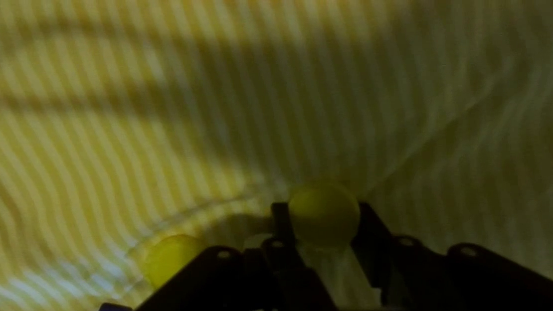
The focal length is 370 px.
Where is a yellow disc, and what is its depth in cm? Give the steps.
Pixel: (322, 203)
Opposite edges: (290, 218), (359, 212)
Size in pixels = sqrt((359 - 290)**2 + (218 - 212)**2) = 69 px
True size ~ 2.9 cm
Depth = focal length * true size / size in pixels = 370 * 2.9 / 69 = 15.6 cm
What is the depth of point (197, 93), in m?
0.147
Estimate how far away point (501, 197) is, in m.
0.150
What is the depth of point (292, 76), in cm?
14.4
